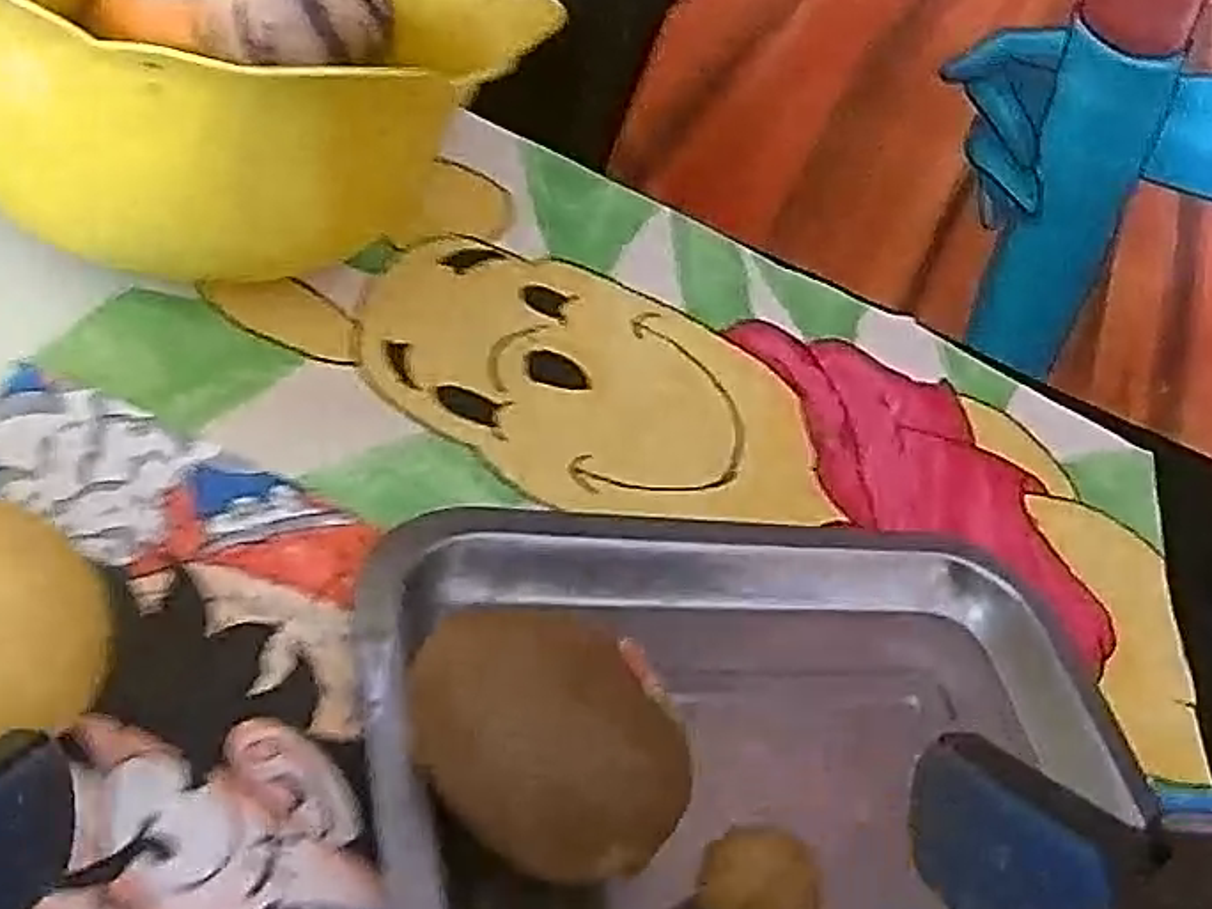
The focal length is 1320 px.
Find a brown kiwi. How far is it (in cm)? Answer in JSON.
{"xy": [548, 743], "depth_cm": 25.6}
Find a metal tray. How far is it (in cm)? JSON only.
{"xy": [854, 722], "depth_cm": 33.3}
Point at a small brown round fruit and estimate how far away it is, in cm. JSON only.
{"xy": [761, 890], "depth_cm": 26.1}
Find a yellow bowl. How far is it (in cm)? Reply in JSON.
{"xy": [181, 155], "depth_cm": 35.4}
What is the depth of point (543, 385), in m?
0.440
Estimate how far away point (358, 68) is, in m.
0.331
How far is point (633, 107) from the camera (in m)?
0.766
